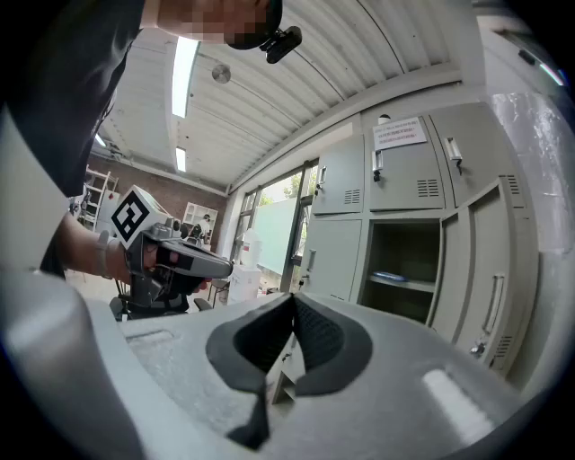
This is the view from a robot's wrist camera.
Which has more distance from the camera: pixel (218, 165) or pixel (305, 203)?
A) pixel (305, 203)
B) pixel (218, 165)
B)
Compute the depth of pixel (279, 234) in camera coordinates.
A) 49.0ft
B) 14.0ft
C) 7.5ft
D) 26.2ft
C)
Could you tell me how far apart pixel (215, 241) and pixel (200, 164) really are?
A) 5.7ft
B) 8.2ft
B)
